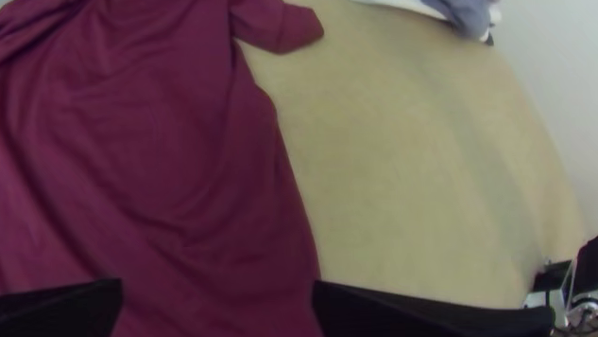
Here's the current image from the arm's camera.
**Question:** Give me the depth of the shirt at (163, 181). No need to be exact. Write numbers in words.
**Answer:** twenty-three centimetres

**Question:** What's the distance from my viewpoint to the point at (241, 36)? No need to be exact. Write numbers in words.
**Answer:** thirty-one centimetres

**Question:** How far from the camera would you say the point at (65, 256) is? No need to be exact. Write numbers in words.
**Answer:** nineteen centimetres

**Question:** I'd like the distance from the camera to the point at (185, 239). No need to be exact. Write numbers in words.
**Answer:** twenty-two centimetres

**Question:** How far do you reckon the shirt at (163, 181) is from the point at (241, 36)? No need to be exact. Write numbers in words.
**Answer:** seventeen centimetres

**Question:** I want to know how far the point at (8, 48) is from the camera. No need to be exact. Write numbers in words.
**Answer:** twenty-one centimetres

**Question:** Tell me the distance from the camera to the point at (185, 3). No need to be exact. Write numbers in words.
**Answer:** thirty centimetres

